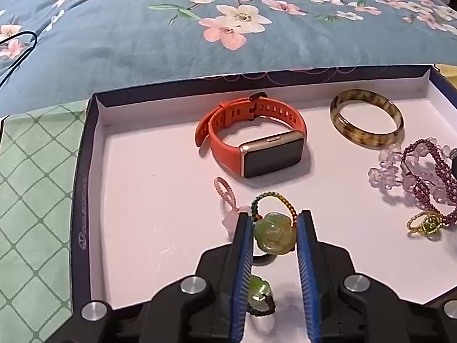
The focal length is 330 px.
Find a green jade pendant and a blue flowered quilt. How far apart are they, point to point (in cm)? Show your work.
Green jade pendant: at (273, 231), depth: about 12.8 cm
Blue flowered quilt: at (161, 7), depth: about 47.2 cm
Gap across the image: about 30.2 cm
Depth gap = 47.2 - 12.8 = 34.4 cm
Total distance = sqrt(gap across the image^2 + depth gap^2) = sqrt(30.2^2 + 34.4^2) = 45.8 cm
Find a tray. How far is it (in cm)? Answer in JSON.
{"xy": [146, 214], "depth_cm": 17.7}
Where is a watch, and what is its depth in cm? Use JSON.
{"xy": [262, 156], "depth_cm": 19.6}
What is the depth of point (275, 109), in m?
0.238
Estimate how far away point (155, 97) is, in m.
0.222
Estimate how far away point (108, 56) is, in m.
0.387
